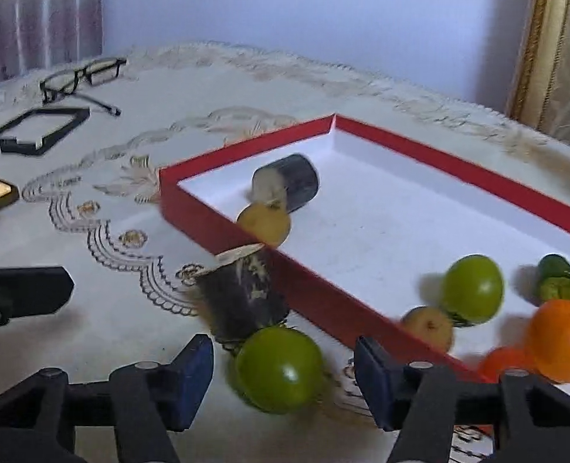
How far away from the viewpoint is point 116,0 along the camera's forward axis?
1.179 m

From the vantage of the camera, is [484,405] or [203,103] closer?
[484,405]

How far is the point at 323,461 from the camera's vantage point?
0.151m

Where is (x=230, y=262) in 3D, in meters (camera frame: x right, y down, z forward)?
(-0.023, 0.013, 0.179)

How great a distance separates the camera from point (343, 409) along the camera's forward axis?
17.1cm

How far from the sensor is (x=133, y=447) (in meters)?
0.061

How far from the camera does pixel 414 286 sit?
241 millimetres

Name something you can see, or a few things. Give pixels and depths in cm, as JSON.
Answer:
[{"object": "dark stub", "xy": [240, 290], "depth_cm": 18.0}, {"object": "loose green fruit", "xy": [279, 370], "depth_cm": 15.6}]

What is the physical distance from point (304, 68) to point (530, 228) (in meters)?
0.502

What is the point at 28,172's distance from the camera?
329 mm

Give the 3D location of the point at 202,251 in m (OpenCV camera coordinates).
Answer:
(-0.049, 0.011, 0.256)

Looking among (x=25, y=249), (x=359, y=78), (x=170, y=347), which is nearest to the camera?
(x=170, y=347)

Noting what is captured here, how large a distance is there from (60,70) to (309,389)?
694 millimetres

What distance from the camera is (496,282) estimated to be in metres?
0.203

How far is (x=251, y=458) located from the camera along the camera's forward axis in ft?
0.489

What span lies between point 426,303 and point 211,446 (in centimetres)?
13.7

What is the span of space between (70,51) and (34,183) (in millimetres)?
1183

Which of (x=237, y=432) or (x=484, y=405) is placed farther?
(x=237, y=432)
